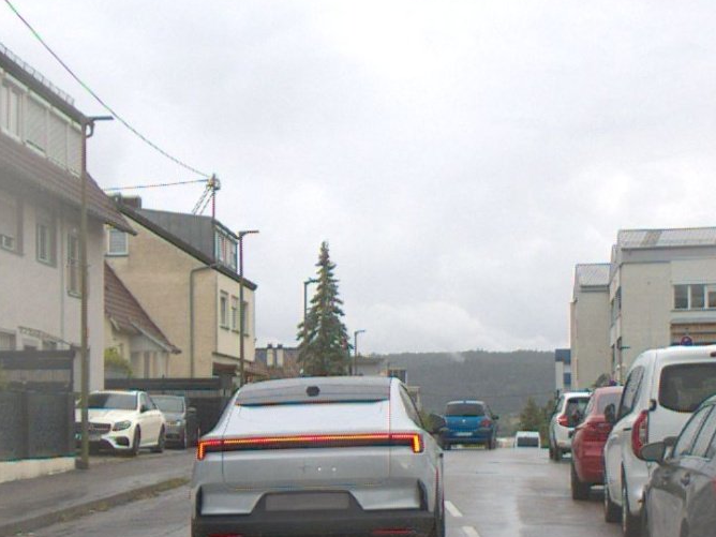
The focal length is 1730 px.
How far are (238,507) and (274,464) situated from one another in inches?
16.3

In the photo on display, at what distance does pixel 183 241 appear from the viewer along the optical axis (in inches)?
2713

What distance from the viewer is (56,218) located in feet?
146

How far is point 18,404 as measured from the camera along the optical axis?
92.7 ft

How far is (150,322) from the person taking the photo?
2696 inches

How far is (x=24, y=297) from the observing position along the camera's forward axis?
41046mm

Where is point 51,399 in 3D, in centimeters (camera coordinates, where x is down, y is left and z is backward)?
(219, 537, -3014)

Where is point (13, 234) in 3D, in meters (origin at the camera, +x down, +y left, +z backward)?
(-0.78, 8.14, -40.77)

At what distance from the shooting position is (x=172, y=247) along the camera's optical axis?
6895cm

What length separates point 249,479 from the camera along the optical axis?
12.6 metres

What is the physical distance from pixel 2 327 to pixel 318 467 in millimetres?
27824

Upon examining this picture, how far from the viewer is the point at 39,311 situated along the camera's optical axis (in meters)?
42.3

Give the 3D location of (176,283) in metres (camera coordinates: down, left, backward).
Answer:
(0.59, 7.26, -68.82)

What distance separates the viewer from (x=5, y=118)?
40.5 metres
